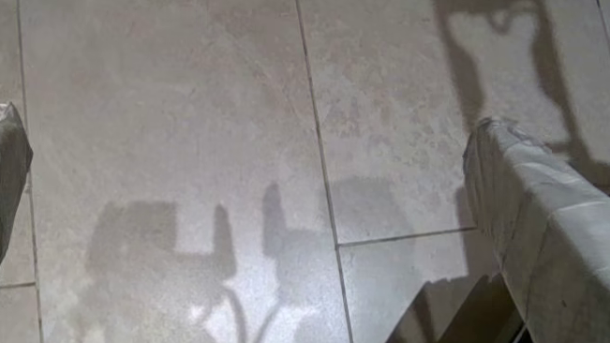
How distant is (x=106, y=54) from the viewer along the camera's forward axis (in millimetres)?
679

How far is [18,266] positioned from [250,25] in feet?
1.25

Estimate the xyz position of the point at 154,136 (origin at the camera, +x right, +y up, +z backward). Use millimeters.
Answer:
(-170, 41, -668)

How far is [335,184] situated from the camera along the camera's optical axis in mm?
680

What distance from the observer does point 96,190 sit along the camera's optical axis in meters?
0.65

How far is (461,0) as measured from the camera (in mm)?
729

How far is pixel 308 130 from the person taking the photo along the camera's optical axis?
0.69 meters

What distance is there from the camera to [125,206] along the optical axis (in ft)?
2.13

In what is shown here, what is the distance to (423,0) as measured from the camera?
725 millimetres

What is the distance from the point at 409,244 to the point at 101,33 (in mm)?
423

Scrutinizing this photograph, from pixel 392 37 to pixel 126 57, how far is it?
1.001ft

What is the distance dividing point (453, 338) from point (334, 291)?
12.9 cm

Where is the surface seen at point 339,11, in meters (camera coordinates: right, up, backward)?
(0.038, 0.186, -0.715)

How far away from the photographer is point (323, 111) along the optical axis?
0.69 metres

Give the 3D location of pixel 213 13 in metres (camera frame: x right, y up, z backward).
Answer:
(-0.108, 0.186, -0.701)

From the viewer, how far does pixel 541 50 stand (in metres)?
0.73

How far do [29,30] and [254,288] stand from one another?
400mm

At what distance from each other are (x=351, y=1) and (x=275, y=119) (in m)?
0.17
